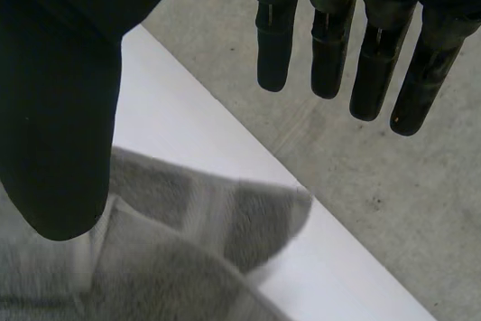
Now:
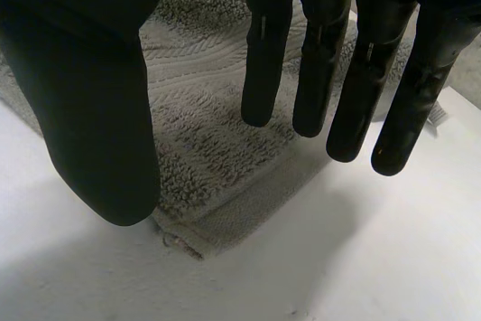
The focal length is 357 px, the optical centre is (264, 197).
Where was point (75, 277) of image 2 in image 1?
out of view
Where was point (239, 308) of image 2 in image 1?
out of view
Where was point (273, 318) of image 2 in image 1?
out of view
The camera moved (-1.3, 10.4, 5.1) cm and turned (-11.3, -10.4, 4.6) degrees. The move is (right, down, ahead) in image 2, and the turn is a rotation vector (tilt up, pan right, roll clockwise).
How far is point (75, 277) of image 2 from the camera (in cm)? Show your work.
Match in image 1: out of view, so can't triangulate
Estimated depth ≈ 9.6 cm
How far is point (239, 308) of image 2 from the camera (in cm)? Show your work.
Match in image 1: out of view, so can't triangulate
Estimated depth ≈ 11.2 cm
